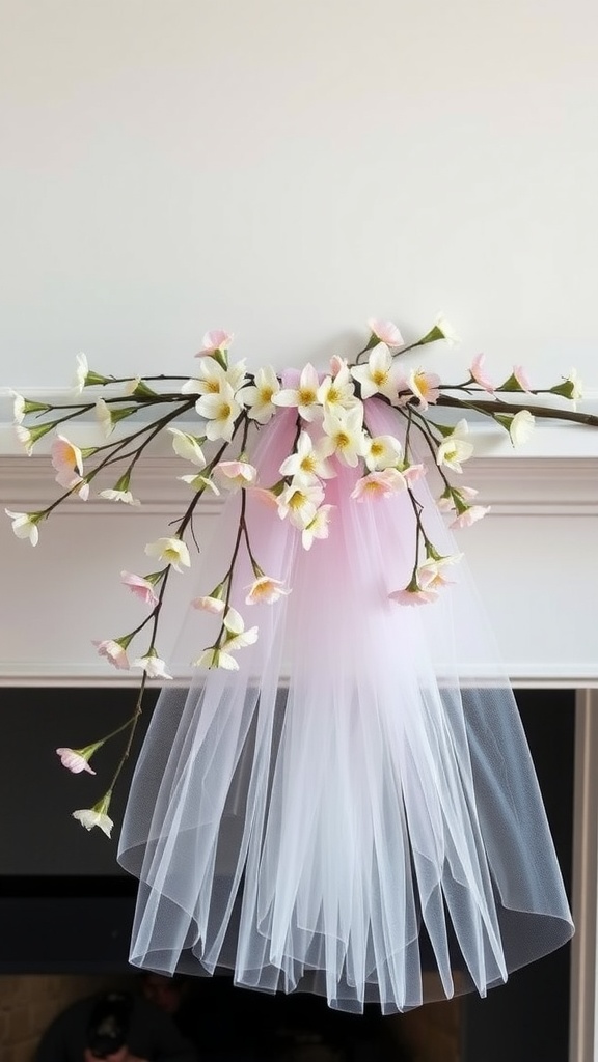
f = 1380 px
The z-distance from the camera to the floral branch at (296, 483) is 4.1 feet.
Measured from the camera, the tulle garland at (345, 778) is 4.3 feet away.
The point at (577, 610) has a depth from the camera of 4.7 feet.
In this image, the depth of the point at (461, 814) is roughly 4.4 feet.
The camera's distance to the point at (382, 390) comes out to 4.4 feet.
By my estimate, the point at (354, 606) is 4.4 feet from the camera.
